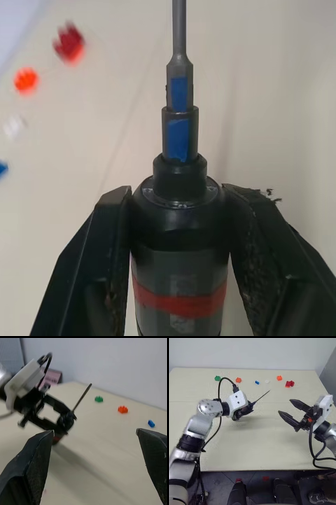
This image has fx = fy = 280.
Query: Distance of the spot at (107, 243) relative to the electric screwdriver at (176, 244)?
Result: 20 millimeters
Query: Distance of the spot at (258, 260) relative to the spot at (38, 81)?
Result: 505 millimeters
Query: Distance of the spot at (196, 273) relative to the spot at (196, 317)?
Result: 18 millimeters
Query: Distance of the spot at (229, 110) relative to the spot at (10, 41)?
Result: 519 millimeters
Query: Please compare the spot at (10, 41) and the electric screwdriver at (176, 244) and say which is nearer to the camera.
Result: the electric screwdriver at (176, 244)
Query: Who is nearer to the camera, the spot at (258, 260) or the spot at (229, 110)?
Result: the spot at (258, 260)
